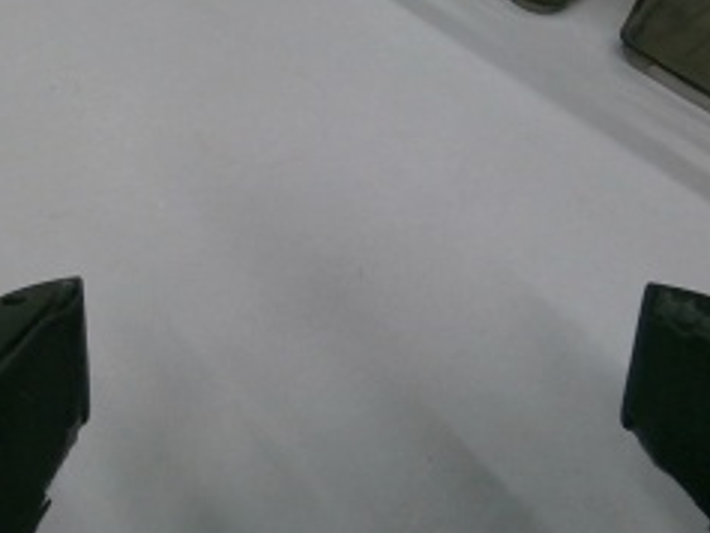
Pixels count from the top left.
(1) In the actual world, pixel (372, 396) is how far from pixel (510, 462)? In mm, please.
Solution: 28
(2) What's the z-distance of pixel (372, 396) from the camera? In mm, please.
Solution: 130
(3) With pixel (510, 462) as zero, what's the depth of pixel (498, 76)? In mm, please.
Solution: 66
